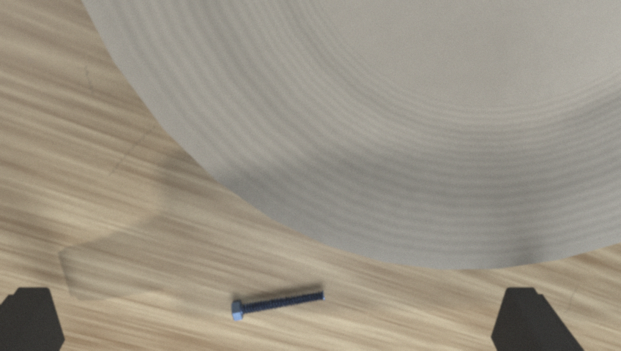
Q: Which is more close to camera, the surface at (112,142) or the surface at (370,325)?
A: surface at (112,142)
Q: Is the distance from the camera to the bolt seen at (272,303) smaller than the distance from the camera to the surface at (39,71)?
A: no
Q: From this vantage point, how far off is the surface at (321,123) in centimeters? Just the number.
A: 9.1
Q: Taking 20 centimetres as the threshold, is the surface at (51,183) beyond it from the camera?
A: no
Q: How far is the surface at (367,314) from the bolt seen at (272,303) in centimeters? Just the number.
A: 2.8
